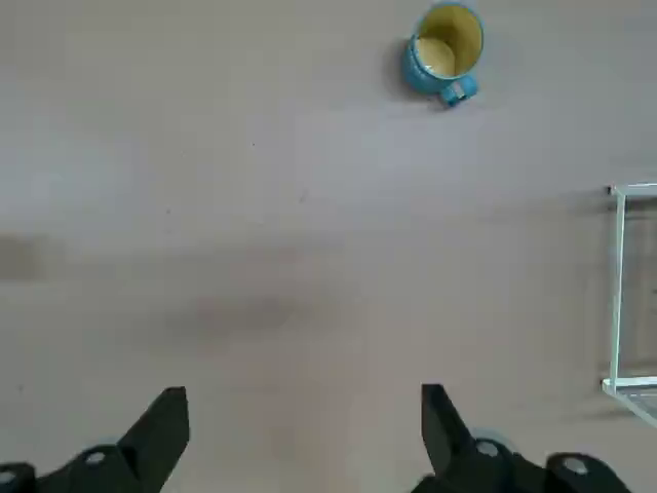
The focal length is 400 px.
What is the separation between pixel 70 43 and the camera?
528 millimetres

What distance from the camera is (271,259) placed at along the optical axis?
1.884 ft

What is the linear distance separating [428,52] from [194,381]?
57.8cm

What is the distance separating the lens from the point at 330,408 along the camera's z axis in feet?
2.005

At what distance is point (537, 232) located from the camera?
569mm

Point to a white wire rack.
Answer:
[632,299]

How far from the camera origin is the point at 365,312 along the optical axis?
0.587 m

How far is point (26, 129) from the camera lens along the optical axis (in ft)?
1.788

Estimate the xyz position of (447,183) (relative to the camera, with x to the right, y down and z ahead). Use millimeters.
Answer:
(165, -91, 558)

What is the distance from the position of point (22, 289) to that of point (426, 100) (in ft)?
2.106

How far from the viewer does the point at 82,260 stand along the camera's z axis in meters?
0.574

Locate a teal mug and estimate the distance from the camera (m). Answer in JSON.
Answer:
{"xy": [446, 53], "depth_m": 0.525}

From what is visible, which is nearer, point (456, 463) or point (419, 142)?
point (456, 463)

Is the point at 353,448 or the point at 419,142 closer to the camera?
the point at 419,142

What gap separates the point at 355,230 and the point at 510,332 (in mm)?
279

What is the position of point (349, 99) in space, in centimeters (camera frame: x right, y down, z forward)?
(2.7, -20.3, 54.0)

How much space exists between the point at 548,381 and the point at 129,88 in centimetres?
74.3

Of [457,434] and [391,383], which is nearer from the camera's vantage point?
[457,434]

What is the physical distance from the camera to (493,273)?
0.578 m
